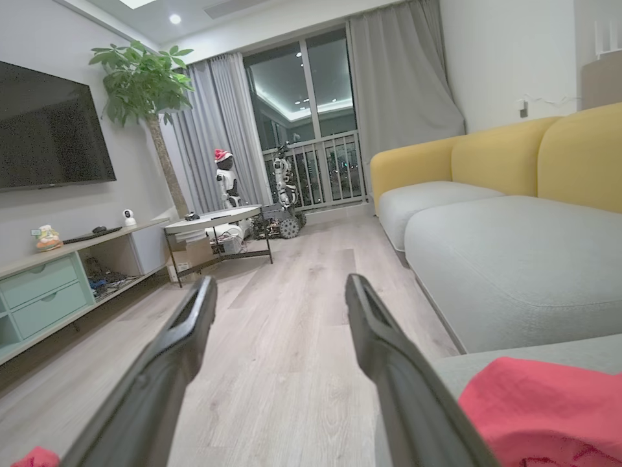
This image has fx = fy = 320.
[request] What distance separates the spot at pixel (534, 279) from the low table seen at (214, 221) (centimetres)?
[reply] 190.6
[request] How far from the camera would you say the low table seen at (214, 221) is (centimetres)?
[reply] 223.0
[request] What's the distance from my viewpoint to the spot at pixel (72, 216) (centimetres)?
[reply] 204.1
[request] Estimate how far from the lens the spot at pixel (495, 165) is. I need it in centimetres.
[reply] 193.0
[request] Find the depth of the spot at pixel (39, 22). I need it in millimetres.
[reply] 2005
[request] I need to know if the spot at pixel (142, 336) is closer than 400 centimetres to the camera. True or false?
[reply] True
